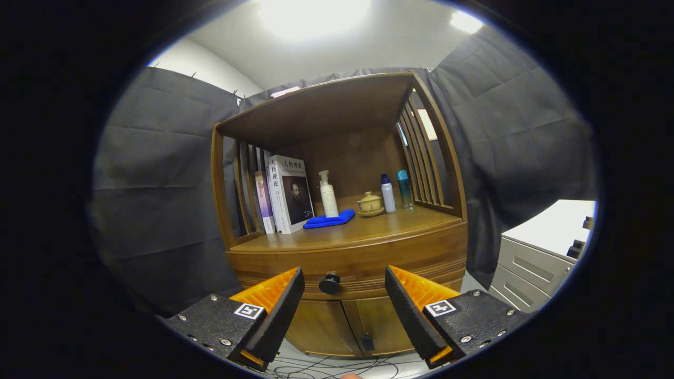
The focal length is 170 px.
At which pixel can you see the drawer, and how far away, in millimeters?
(347, 263), 294 millimeters

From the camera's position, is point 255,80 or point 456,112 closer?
point 456,112

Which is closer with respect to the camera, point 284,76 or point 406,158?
point 406,158

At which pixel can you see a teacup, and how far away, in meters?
(370, 204), 0.519 meters

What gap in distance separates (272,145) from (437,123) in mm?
582

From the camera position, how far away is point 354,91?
0.343 meters

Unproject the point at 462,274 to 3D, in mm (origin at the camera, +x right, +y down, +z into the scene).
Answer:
(249, 185, 254)

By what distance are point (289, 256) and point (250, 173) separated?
1.166 ft

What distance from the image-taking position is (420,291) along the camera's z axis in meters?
0.090

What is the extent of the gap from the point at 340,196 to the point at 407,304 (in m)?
0.593

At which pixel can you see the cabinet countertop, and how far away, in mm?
(368,229), 380 mm

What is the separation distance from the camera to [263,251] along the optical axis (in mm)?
332

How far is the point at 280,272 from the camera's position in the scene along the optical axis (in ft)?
1.034

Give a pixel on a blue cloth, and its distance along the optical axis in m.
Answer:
(330,219), 0.508 m

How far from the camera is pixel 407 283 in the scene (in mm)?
106

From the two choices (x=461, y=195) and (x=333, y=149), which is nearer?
(x=461, y=195)

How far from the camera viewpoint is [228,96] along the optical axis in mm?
1048

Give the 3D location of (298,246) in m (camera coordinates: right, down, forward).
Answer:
(-0.087, 0.118, 0.331)

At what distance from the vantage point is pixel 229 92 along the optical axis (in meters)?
1.067

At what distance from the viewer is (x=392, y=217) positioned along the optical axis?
0.459 metres

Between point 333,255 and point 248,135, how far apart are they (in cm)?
48.0
